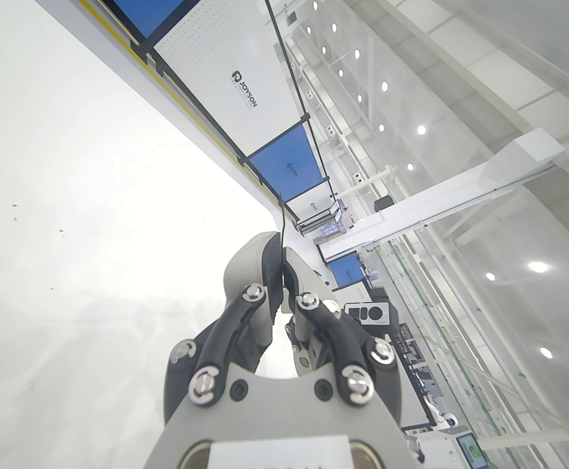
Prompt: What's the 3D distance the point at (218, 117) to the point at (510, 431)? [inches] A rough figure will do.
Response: 263 in.

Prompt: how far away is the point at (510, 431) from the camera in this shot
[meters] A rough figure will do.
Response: 3.48 m.

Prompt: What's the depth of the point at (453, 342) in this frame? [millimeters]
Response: 4086 mm.

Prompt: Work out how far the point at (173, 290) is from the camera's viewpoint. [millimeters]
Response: 237 mm.

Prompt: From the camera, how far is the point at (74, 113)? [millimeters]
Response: 207 mm.

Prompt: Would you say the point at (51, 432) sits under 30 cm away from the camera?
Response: Yes.

